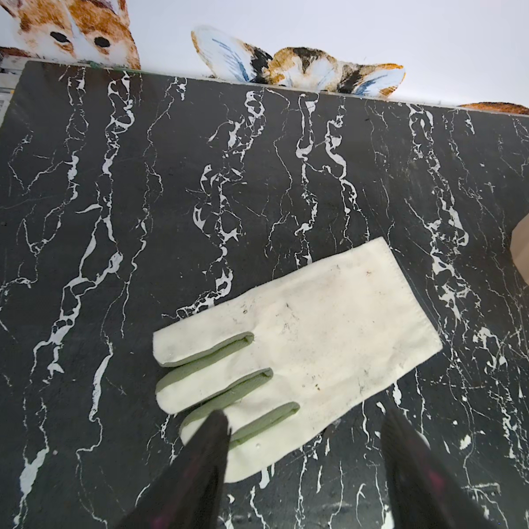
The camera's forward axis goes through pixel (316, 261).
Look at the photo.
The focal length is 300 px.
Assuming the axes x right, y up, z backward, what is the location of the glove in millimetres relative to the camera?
(-15, -81, -274)
